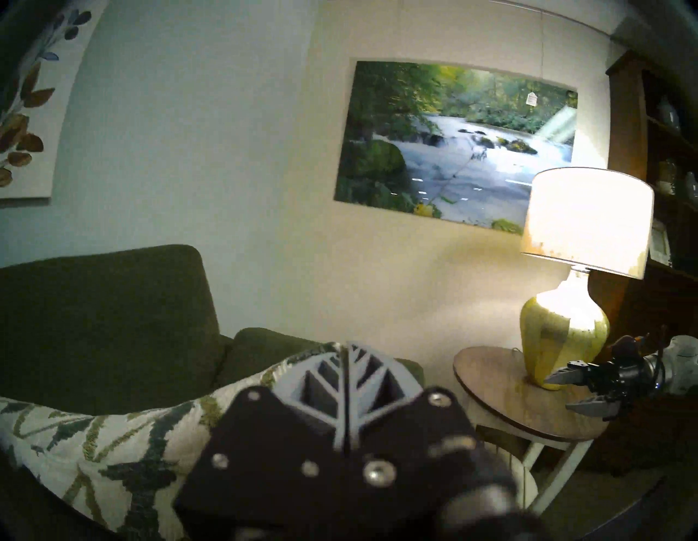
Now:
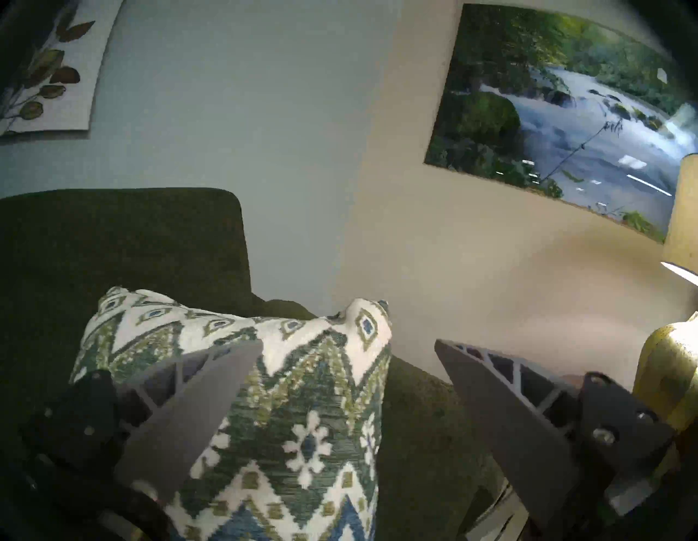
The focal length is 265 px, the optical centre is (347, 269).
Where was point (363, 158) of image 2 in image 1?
[281, 198]
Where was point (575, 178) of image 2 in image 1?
[451, 201]
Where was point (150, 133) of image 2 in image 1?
[103, 197]
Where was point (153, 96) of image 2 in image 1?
[105, 163]
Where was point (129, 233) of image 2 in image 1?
[130, 292]
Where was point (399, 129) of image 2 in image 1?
[310, 172]
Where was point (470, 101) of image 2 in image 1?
[365, 148]
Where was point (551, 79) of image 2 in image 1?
[428, 125]
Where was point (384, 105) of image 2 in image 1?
[295, 152]
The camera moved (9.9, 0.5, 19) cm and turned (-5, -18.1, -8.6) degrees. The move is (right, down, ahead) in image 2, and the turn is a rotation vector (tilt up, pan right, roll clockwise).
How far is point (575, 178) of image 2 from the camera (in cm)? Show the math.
Match in image 1: (451, 201)
Lens distortion: too large to triangulate
Estimated depth: about 88.3 cm
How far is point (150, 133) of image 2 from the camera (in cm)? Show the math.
Match in image 1: (103, 197)
Lens distortion: too large to triangulate
Estimated depth: about 62.4 cm
